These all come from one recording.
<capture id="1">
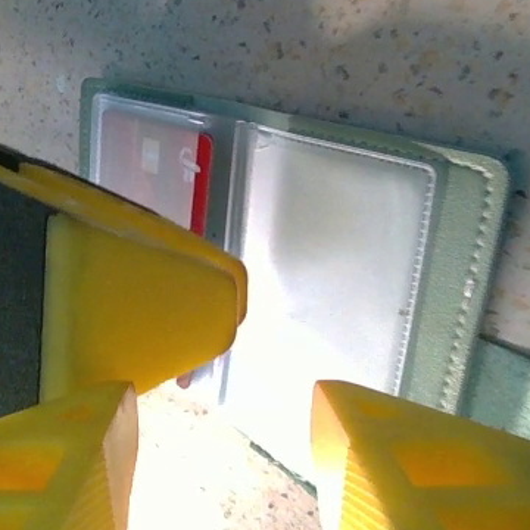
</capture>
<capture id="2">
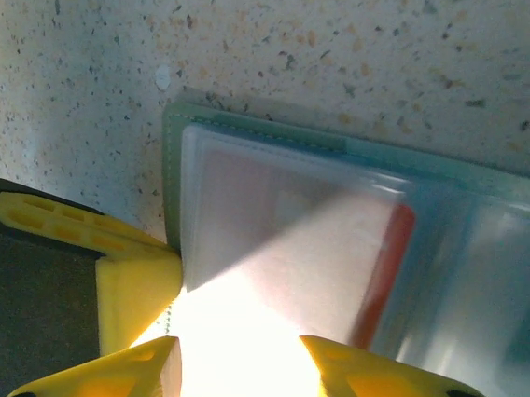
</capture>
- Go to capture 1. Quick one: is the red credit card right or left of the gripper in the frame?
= left
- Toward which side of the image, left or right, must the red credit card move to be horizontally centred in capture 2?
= left
